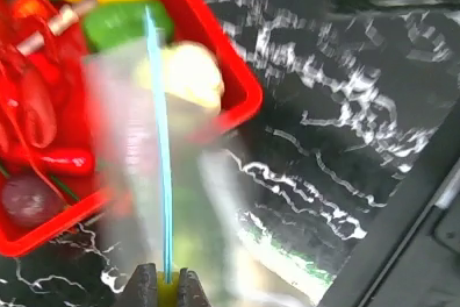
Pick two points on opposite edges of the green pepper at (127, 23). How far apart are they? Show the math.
Actual size ≈ 8.9 cm
Edges: (84, 30), (170, 17)
Size in pixels = sqrt((170 - 84)^2 + (30 - 17)^2) = 87 px
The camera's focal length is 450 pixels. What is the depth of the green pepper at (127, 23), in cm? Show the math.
Distance = focal length * actual size / size in pixels = 450 * 8.9 / 87 = 46.0 cm
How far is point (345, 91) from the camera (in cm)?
49.1
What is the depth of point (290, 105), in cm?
49.6
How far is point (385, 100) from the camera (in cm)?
48.6
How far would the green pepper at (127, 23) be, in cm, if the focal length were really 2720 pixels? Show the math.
Distance = focal length * actual size / size in pixels = 2720 * 8.9 / 87 = 278.3 cm
